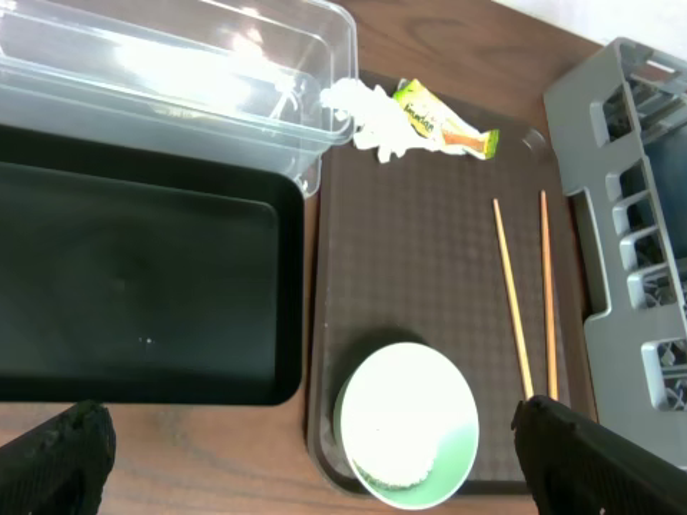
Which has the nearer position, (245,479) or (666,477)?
(666,477)

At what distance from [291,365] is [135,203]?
18.2 centimetres

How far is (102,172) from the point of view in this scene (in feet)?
1.17

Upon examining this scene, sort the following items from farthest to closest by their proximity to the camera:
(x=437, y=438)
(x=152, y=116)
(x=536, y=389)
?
(x=536, y=389)
(x=437, y=438)
(x=152, y=116)

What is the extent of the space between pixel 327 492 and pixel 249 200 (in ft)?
0.82

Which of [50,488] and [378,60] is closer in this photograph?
[50,488]

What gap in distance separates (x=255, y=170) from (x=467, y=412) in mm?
260

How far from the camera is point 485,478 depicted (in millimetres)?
420

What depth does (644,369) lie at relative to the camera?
46.3cm

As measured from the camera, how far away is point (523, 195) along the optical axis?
55.2cm

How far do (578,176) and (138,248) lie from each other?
49.2 centimetres

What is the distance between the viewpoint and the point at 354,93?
366mm

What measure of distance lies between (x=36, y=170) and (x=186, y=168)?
4.54 inches

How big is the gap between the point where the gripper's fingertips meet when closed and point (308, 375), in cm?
29.9

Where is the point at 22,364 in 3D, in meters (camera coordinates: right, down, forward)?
(-0.222, 0.074, 0.303)

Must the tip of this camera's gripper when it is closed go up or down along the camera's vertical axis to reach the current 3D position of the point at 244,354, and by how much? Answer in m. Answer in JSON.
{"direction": "down", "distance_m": 0.043}

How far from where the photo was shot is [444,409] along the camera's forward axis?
1.281 feet

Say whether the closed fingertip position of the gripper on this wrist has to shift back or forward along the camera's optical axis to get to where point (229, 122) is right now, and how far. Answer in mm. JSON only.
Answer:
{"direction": "forward", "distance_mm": 222}

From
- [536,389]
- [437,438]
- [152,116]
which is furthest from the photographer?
[536,389]

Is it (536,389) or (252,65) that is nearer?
(252,65)

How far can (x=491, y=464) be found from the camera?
0.43 meters

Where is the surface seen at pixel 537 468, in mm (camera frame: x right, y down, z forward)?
(37, 40, 91)

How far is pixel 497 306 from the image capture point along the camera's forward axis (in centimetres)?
48.5

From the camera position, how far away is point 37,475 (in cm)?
6.8

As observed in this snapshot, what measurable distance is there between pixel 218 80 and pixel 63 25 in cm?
13.8

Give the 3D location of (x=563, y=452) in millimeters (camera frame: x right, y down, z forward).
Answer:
(37, 33, 81)

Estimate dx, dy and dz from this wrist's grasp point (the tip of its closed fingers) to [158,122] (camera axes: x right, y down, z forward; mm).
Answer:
(-122, -129, 221)
